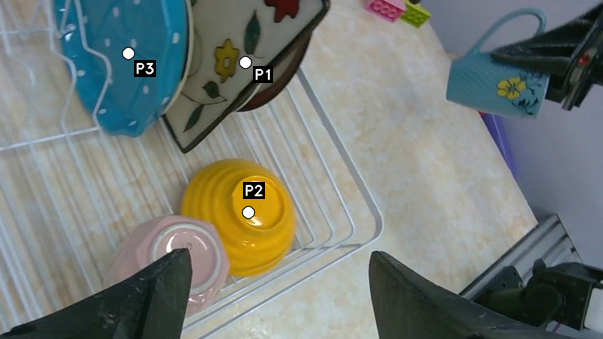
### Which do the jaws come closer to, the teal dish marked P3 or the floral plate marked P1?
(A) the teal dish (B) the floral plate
B

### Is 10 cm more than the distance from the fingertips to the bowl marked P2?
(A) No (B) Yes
A

